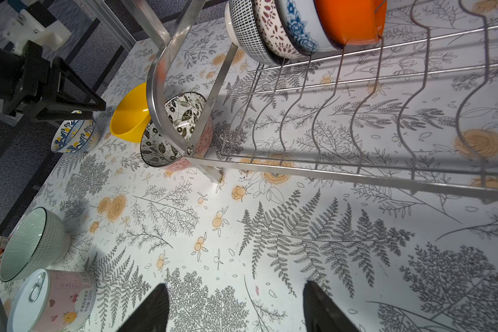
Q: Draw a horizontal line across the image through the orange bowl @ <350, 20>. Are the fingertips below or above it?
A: Below
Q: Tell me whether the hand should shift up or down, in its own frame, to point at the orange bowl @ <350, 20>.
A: Up
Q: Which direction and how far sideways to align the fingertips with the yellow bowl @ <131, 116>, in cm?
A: Left 20.7cm
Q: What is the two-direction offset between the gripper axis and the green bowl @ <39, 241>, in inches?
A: Left 11.9in, down 5.1in
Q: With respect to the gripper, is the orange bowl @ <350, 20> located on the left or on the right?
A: Right
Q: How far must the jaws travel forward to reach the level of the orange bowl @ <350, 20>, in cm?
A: About 15.1cm
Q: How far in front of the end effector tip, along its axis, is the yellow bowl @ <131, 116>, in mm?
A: About 340mm
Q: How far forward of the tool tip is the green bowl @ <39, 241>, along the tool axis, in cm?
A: About 17.0cm
